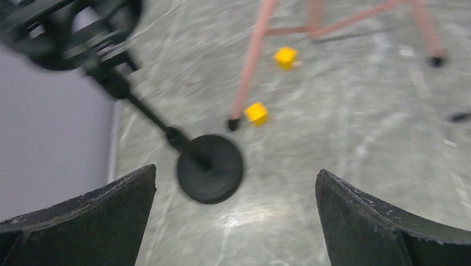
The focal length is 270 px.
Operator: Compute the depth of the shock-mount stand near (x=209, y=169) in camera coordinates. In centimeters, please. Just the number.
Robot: 41.1
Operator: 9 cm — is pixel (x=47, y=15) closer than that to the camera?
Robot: No
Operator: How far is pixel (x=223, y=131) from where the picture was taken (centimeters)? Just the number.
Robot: 45.0
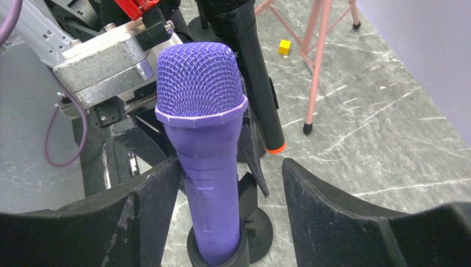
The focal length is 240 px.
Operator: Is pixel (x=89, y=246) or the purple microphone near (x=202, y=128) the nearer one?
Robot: pixel (x=89, y=246)
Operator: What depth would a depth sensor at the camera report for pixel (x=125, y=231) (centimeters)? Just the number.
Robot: 7.9
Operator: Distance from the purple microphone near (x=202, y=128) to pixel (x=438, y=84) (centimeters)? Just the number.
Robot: 66.0
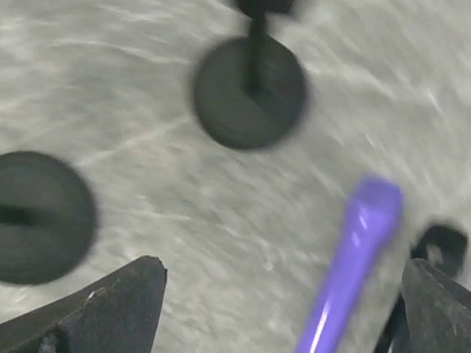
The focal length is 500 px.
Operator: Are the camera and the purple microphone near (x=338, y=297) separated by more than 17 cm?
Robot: Yes
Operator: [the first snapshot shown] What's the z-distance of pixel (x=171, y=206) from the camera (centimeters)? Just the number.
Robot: 42.2
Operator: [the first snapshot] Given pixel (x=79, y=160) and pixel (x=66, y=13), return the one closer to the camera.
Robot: pixel (x=66, y=13)
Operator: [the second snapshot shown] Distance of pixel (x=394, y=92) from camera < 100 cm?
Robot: Yes
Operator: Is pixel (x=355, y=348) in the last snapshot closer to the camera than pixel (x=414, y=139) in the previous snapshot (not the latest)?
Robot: Yes
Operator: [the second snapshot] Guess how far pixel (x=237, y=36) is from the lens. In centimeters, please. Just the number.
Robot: 22.4
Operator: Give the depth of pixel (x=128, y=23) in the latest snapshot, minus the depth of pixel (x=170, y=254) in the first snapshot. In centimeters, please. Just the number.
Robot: 9.2
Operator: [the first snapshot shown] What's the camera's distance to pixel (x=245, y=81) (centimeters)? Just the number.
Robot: 38.5
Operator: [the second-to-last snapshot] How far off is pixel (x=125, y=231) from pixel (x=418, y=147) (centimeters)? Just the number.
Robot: 63.1
